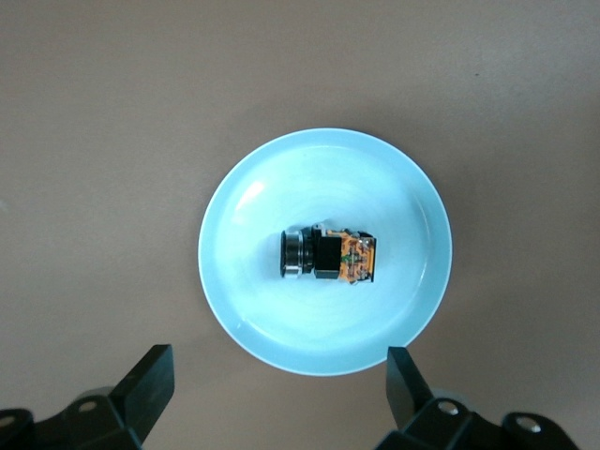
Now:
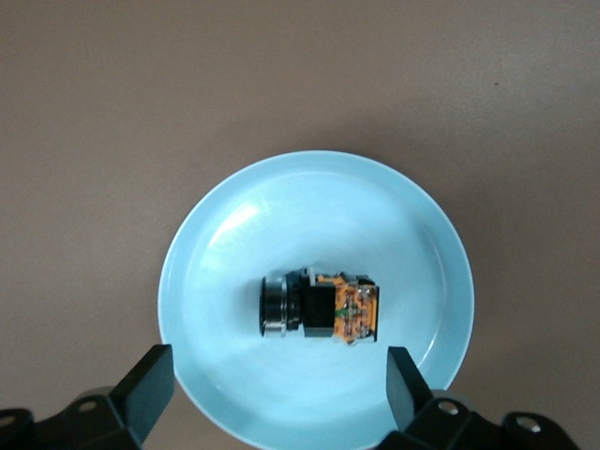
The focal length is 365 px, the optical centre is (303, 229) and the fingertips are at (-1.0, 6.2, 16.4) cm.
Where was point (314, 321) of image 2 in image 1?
[324, 265]
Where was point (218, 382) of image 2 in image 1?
[247, 316]
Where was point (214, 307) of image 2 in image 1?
[242, 256]
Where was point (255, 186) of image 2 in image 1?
[275, 157]
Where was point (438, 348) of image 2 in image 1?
[422, 291]
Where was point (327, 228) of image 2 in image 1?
[335, 192]
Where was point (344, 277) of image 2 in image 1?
[348, 231]
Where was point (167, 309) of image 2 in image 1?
[205, 258]
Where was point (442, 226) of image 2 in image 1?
[429, 192]
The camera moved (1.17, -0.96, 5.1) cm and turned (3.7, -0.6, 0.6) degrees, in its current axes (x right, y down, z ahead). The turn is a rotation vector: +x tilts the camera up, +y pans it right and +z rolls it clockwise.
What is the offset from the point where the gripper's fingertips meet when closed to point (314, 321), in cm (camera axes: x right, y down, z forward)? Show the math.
Same point in image 1: (324, 265)
Lens distortion: small
Corrected for the turn = (324, 265) rotated by (-3.7, 0.6, -0.6) degrees = (329, 289)
Parallax in y = 289 - 321 = -32 px
Pixels from centre = 289 - 229 = 60 px
Depth = (focal length * move down - pixels from centre * move ahead) / parallax = (365 * (-0.96) - 60 * 5.1) / (-32) = (-350.4 - 306) / (-32) = -656.4 / (-32) = 20.5 cm
Right of the camera = (x - centre x) * depth / focal length = (314 - 303) * 20.5 / 365 = 0.6 cm
Down from the camera = (y - centre y) * depth / focal length = (321 - 229) * 20.5 / 365 = 5.2 cm
Offset = (right, down, depth) - fingertips = (0.6, 5.2, 20.5) - (-1.0, 6.2, 16.4) = (1.6, -1.0, 4.1) cm
Is that point where the fingertips would close? no
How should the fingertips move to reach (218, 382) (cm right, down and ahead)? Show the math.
Same point in image 1: (247, 316)
Lens distortion: small
Corrected for the turn = (247, 316) rotated by (-3.7, 0.6, -0.6) degrees = (251, 342)
Parallax in y = 342 - 382 = -40 px
Pixels from centre = 342 - 229 = 113 px
Depth = (focal length * move down - pixels from centre * move ahead) / parallax = (365 * (-0.96) - 113 * 5.1) / (-40) = (-350.4 - 576.3) / (-40) = -926.7 / (-40) = 23.2 cm
Right of the camera = (x - centre x) * depth / focal length = (218 - 303) * 23.2 / 365 = -5.4 cm
Down from the camera = (y - centre y) * depth / focal length = (382 - 229) * 23.2 / 365 = 9.7 cm
Offset = (right, down, depth) - fingertips = (-5.4, 9.7, 23.2) - (-1.0, 6.2, 16.4) = (-4.4, 3.5, 6.8) cm
Is that point where the fingertips would close? no
